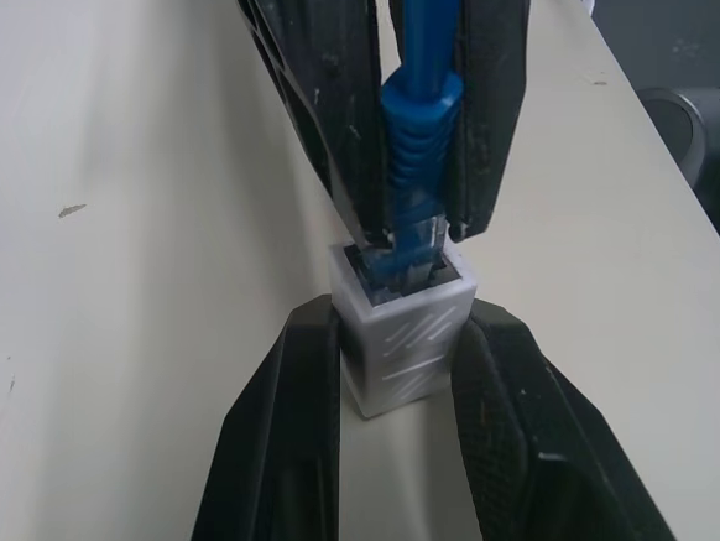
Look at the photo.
Operator: Between the point at column 95, row 385 and the point at column 488, row 471, what's the distance (inches)? Answer in JSON.
Robot: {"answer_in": 3}
Operator: Tell me the distance from the viewpoint to the point at column 95, row 385. (in inches) Answer in JSON.
Robot: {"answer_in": 4}
Operator: Not the pixel distance, the real one: how far is the point at column 113, row 17 from the point at column 384, row 324 (inches)? Answer in JSON.
Robot: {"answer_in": 6}
Operator: the point at column 488, row 471 further from lens than the point at column 113, row 17
Answer in JSON.
Robot: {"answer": false}
Operator: Depth check: which is nearer the camera, the point at column 384, row 324 or the point at column 332, row 112? Answer in JSON.
Robot: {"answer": "point at column 332, row 112"}
Operator: Let me know the depth of the point at column 116, row 367. (in inches) Answer in JSON.
Robot: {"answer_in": 4}
Operator: how far is it the point at column 421, row 462 to the point at column 116, row 367
(in inches) Answer in JSON.
Robot: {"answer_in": 3}
